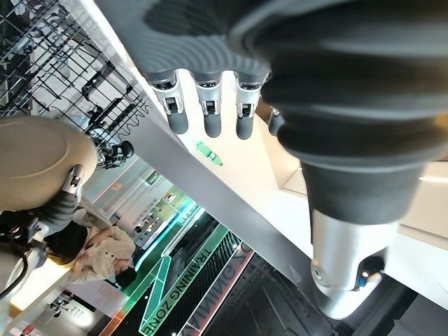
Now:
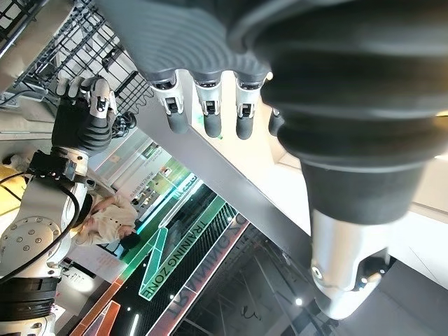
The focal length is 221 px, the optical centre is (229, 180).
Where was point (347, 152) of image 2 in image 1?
on the gripper
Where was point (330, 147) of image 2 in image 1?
on the gripper
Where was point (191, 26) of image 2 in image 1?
moved
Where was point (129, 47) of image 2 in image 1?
on the gripper
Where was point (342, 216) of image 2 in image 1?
on the gripper
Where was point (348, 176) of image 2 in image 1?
on the gripper
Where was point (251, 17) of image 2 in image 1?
on the gripper
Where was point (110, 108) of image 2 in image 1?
moved
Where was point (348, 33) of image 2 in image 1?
on the gripper
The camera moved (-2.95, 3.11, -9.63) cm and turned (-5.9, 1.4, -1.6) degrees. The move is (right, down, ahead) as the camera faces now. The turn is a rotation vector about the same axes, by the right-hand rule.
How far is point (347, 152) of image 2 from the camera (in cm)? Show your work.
In image 1: it moves with the camera, so can't triangulate
Estimated depth ~ 6.2 cm
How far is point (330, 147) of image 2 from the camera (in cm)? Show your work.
In image 1: it moves with the camera, so can't triangulate
Estimated depth ~ 6.4 cm
